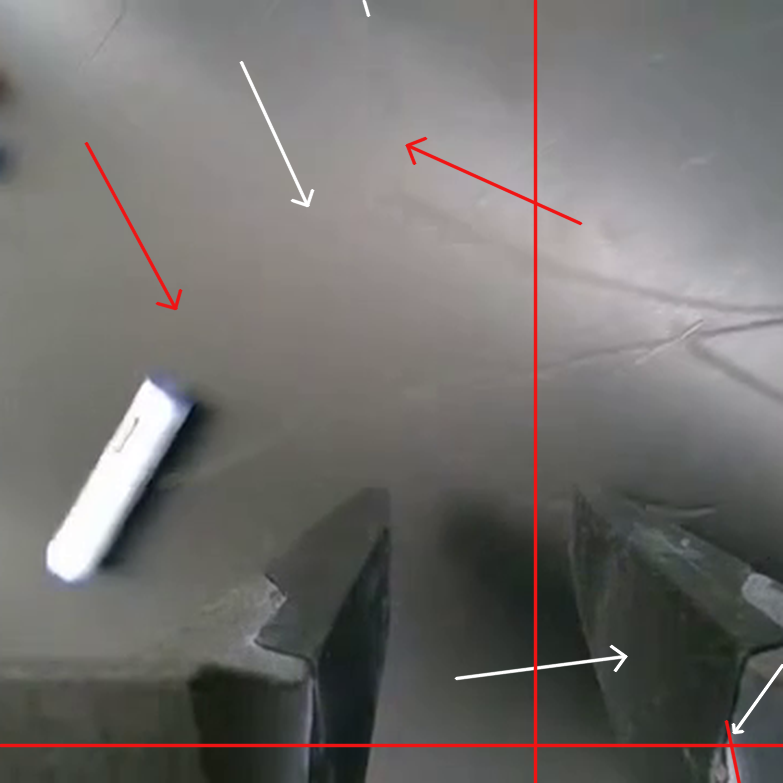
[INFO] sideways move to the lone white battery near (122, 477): left: 6.6 centimeters
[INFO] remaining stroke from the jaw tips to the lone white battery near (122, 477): 2.8 centimeters
